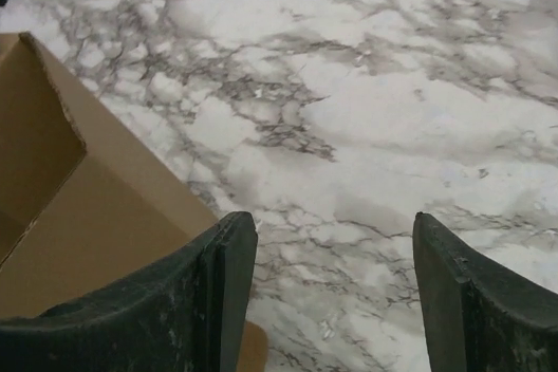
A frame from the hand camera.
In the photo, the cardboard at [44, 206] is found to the left of the gripper.
